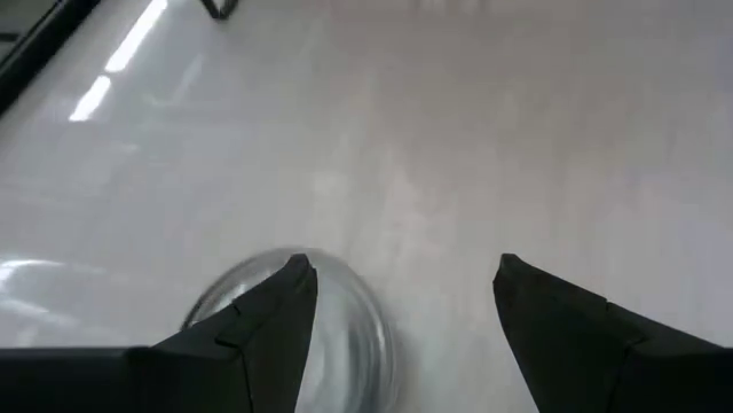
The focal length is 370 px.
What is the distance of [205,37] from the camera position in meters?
0.307

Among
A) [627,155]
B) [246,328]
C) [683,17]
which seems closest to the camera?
[246,328]

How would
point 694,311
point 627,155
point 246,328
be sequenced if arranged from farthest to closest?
point 627,155 → point 694,311 → point 246,328

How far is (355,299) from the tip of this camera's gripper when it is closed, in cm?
7.3

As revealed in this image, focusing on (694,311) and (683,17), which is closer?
(694,311)

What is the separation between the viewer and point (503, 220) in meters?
0.183

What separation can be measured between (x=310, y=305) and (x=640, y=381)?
0.069 meters

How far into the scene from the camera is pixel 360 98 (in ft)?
0.790

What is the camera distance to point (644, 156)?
185 millimetres

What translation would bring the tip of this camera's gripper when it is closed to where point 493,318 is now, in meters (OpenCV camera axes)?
(0.044, 0.028, 0.052)

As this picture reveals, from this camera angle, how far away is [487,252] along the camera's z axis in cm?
17.6

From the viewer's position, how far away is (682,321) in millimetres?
148

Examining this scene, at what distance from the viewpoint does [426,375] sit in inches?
6.14

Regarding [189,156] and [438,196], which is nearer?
[438,196]

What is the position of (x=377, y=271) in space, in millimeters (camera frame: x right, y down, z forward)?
(4, 30, 182)

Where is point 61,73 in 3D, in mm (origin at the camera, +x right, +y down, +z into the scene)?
(-268, -118, 318)

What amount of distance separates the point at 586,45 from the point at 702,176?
0.339 ft

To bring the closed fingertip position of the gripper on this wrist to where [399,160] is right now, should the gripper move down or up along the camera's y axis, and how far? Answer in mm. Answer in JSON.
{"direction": "up", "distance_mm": 48}

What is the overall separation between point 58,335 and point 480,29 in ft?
1.027

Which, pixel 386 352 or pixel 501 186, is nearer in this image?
pixel 386 352

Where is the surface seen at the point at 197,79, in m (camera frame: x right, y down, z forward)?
(-0.132, -0.100, 0.281)

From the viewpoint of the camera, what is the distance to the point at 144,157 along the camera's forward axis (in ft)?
0.823

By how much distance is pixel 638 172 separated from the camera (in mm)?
181

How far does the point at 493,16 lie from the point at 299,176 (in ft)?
0.571

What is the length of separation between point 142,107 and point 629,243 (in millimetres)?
324

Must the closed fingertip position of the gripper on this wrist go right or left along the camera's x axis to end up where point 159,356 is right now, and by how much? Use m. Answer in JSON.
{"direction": "left", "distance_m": 0.033}
